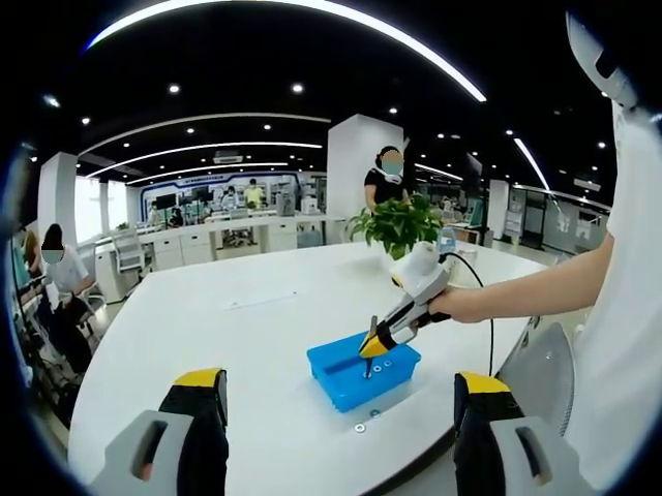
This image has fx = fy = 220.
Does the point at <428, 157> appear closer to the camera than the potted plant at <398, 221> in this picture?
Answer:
no
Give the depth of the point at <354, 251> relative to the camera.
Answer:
123.4 centimeters
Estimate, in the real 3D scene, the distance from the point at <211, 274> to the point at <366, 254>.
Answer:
79.3 centimeters
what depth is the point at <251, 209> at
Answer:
485.4 centimeters
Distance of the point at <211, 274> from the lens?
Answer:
84.4 centimeters
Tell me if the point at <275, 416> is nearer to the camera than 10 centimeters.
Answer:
no
